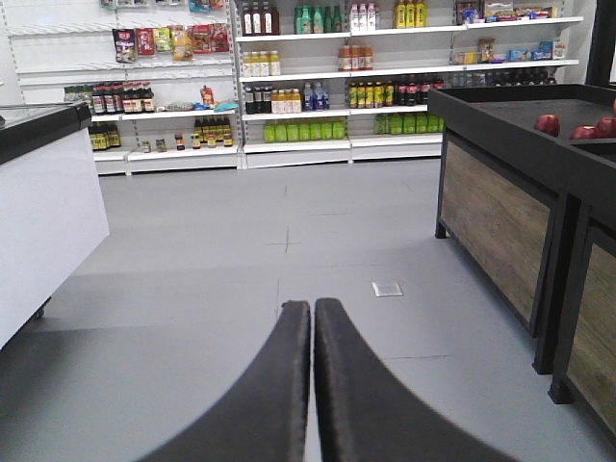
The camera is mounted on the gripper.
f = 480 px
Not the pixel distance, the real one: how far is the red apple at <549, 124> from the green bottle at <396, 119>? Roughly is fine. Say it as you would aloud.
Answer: two hundred seventy centimetres
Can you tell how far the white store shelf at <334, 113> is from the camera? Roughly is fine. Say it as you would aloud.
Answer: three hundred ninety-three centimetres
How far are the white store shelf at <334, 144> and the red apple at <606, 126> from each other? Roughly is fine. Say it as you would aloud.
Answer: two hundred seventy centimetres
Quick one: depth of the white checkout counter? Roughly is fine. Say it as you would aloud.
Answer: one hundred forty-nine centimetres
